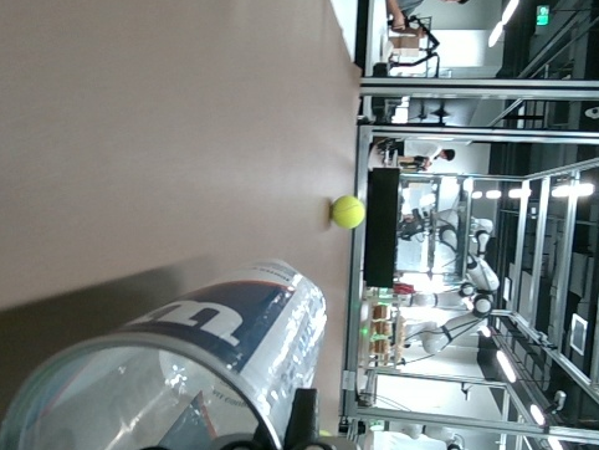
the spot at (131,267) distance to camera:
10.0 inches
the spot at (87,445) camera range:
6.2 inches
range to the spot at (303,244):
28.1 inches
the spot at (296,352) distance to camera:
6.6 inches
